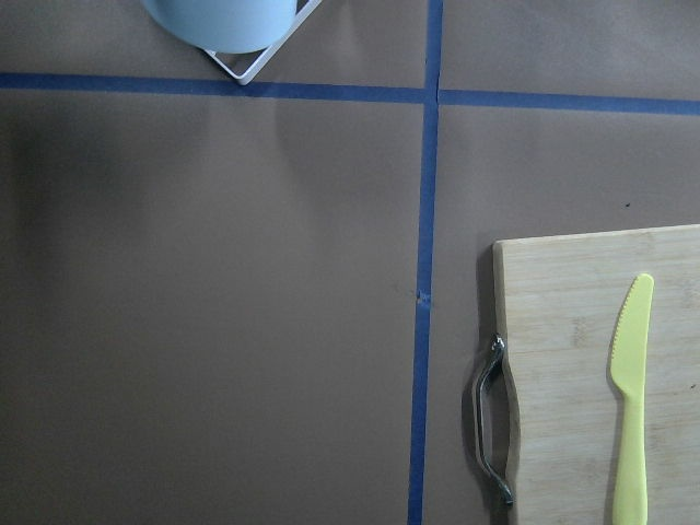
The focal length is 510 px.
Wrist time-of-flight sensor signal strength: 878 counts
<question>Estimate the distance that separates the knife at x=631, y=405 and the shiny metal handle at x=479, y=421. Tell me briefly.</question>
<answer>Close to 100 mm.</answer>
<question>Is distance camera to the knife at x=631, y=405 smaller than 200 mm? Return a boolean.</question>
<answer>False</answer>
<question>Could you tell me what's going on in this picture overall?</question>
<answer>A light wooden board with a metal handle lies on a flat grey-brown surface, with a yellow-green serrated knife resting on it. Strips of tape cross the surface, and a rounded pale object with a white edge beneath it is partly visible at the top.</answer>
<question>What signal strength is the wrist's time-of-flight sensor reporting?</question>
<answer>The sensor reports a signal strength of 878 counts.</answer>
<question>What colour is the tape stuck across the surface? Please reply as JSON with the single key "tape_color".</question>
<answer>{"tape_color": "blue"}</answer>
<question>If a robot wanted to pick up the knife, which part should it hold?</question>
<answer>The handle, not the serrated blade.</answer>
